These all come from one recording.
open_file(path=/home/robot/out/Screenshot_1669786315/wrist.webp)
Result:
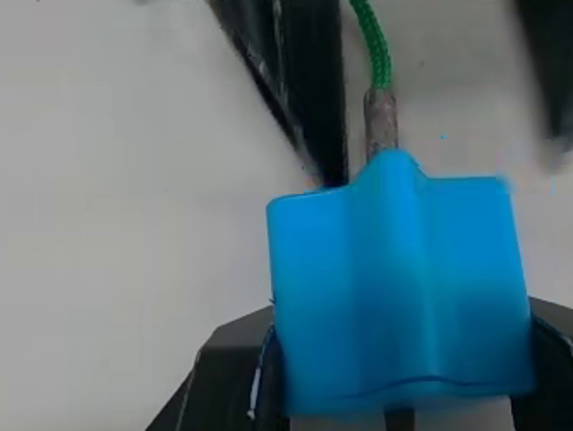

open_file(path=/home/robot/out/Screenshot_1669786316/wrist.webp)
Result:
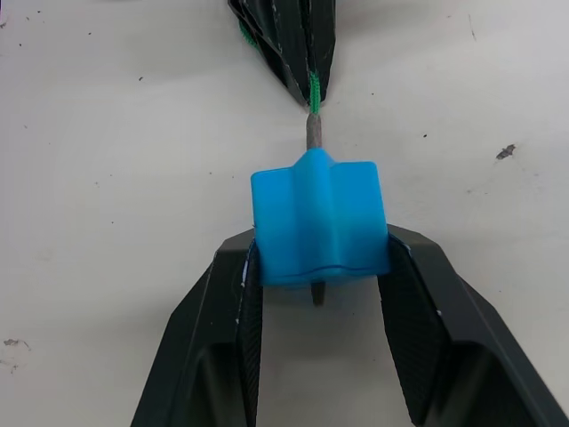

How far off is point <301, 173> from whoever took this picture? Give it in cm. 8.6
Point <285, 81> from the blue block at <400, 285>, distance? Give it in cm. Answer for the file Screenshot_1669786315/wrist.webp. 3.3
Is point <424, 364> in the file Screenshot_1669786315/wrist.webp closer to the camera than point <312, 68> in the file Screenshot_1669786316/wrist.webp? Yes
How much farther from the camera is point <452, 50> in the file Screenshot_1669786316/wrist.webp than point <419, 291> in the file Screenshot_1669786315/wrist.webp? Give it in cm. 4.3
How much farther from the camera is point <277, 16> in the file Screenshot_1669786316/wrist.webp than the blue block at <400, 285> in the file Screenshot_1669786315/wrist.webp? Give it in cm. 2.8
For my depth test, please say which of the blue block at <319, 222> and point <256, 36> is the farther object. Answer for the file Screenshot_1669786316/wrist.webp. point <256, 36>
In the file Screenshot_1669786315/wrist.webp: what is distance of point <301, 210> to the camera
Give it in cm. 8.9
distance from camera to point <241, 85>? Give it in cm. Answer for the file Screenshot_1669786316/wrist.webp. 12.1
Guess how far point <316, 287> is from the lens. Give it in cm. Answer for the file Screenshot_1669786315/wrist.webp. 8.3
